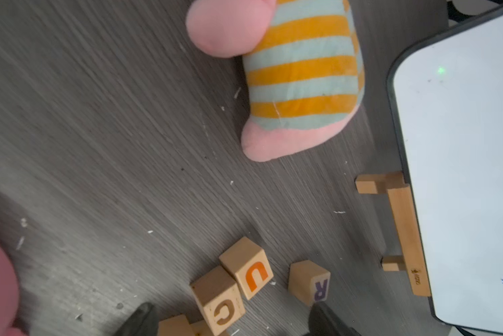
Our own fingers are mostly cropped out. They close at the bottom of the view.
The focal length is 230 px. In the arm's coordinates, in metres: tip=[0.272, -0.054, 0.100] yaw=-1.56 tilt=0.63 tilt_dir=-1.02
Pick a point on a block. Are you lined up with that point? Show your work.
Block: at (244, 259)
Where the gripper would land, going straight down: (166, 244)
Gap right in the image ≈ 0.053 m
Gap up in the image ≈ -0.015 m
Image right, in the arm's axes = (cos(yaw), sin(yaw)) = (cos(-1.56), sin(-1.56)) = (0.011, -1.000)
Image up, in the arm's axes = (-sin(yaw), cos(yaw)) = (1.000, 0.011)
Move = gap right · image right + gap up · image up = 0.053 · (0.011, -1.000) + (-0.015) · (1.000, 0.011) = (-0.014, -0.053) m
New position = tip + move = (0.272, -0.054) + (-0.014, -0.053) = (0.258, -0.107) m
Length of the move = √((-0.014)² + (-0.053)²) = 0.055 m
Lined up (within 0.02 m)? 0.055 ≥ 0.02, so no
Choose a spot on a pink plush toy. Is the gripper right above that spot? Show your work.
Pink plush toy: at (293, 36)
Where the gripper would land, going straight down: (166, 244)
Gap right in the image ≈ 0.051 m
Gap up in the image ≈ 0.119 m
Image right, in the arm's axes = (cos(yaw), sin(yaw)) = (cos(-1.56), sin(-1.56)) = (0.011, -1.000)
Image up, in the arm's axes = (-sin(yaw), cos(yaw)) = (1.000, 0.011)
Move = gap right · image right + gap up · image up = 0.051 · (0.011, -1.000) + 0.119 · (1.000, 0.011) = (0.120, -0.050) m
New position = tip + move = (0.272, -0.054) + (0.120, -0.050) = (0.392, -0.104) m
Length of the move = √(0.120² + (-0.050)²) = 0.130 m
Lined up (within 0.02 m)? 0.130 ≥ 0.02, so no
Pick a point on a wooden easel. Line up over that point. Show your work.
Wooden easel: at (387, 183)
Where the gripper would land, going straight down: (166, 244)
Gap right in the image ≈ 0.224 m
Gap up in the image ≈ 0.031 m
Image right, in the arm's axes = (cos(yaw), sin(yaw)) = (cos(-1.56), sin(-1.56)) = (0.011, -1.000)
Image up, in the arm's axes = (-sin(yaw), cos(yaw)) = (1.000, 0.011)
Move = gap right · image right + gap up · image up = 0.224 · (0.011, -1.000) + 0.031 · (1.000, 0.011) = (0.033, -0.224) m
New position = tip + move = (0.272, -0.054) + (0.033, -0.224) = (0.305, -0.278) m
Length of the move = √(0.033² + (-0.224)²) = 0.226 m
Lined up before the move (within 0.02 m)? 0.226 ≥ 0.02, so no
